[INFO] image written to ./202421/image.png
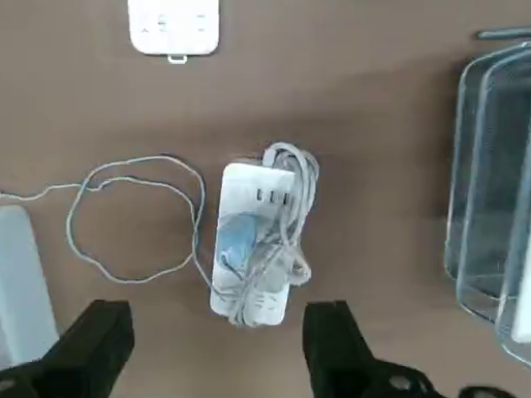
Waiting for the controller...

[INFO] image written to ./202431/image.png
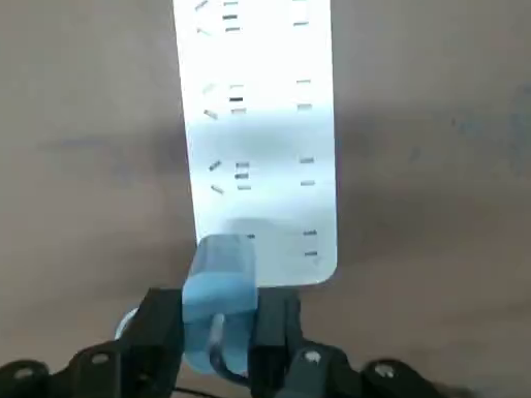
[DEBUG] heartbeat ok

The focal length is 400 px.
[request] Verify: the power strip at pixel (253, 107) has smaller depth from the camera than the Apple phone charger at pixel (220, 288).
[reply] No.
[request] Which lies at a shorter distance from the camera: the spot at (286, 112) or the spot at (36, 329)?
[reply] The spot at (286, 112).
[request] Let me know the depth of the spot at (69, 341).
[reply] Approx. 26.8 cm.
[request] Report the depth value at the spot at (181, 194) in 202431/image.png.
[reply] Approx. 24.4 cm.
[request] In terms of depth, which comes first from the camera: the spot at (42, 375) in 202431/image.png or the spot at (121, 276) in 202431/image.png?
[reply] The spot at (42, 375) in 202431/image.png.
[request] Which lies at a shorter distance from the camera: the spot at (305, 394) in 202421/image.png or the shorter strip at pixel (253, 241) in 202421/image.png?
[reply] The shorter strip at pixel (253, 241) in 202421/image.png.
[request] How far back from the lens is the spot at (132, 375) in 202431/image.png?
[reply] Approx. 10.8 cm.
